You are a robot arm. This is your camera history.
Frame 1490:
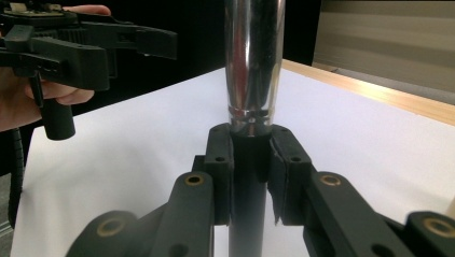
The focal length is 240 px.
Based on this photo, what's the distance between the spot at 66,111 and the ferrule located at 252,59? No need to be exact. Roughly 240 millimeters
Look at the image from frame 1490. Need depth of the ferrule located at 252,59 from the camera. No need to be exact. Roughly 77 millimeters
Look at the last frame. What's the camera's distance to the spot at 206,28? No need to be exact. Roughly 948 millimeters
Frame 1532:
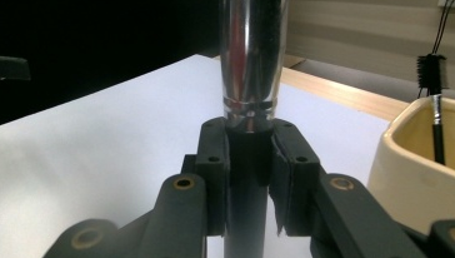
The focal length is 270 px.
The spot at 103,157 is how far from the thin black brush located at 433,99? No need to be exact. Roughly 346 millimeters
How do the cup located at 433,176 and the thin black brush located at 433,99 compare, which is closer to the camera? The cup
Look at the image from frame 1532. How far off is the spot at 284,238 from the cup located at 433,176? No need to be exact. Roughly 129 millimeters
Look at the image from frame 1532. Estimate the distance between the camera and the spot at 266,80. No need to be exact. Roughly 83 millimeters
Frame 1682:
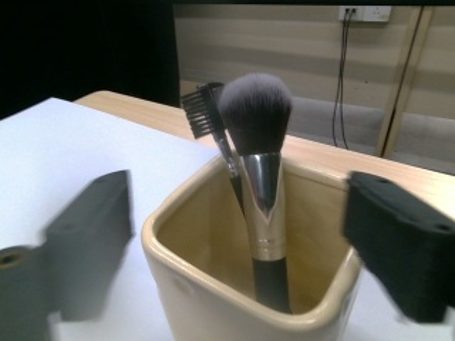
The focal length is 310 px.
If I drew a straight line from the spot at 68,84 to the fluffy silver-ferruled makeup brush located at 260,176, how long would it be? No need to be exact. Roughly 1226 millimeters
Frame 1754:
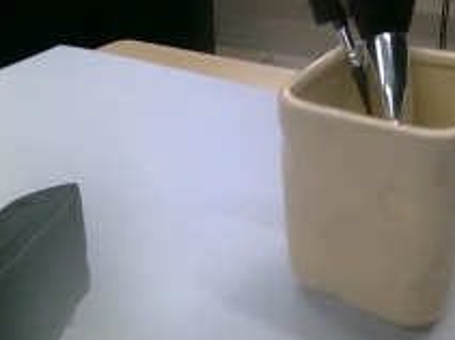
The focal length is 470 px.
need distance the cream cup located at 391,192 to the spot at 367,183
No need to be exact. Roughly 10 millimeters
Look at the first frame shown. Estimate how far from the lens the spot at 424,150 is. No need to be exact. Roughly 272 millimeters
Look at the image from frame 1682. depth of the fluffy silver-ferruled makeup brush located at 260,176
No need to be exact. Roughly 146 millimeters
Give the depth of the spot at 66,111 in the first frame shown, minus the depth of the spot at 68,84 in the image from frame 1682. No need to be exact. -906 millimeters
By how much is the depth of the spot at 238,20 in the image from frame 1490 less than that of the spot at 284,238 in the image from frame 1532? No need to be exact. 161 millimeters
